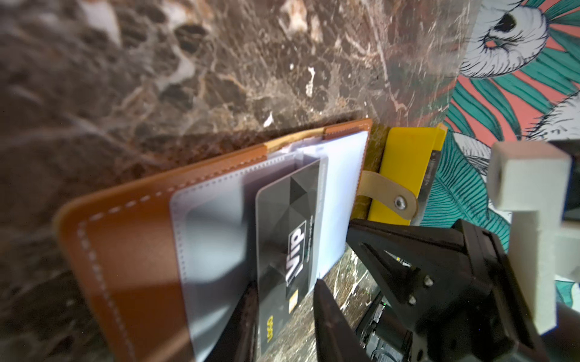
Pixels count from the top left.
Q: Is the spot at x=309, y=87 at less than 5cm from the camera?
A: nope
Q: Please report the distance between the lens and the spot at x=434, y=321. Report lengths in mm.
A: 142mm
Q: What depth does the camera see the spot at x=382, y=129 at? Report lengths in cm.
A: 19.3cm
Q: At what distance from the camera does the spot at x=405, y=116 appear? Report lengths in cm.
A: 24.1cm
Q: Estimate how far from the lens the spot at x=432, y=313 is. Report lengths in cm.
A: 14.2cm
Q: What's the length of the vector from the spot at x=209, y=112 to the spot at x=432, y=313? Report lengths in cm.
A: 18.4cm
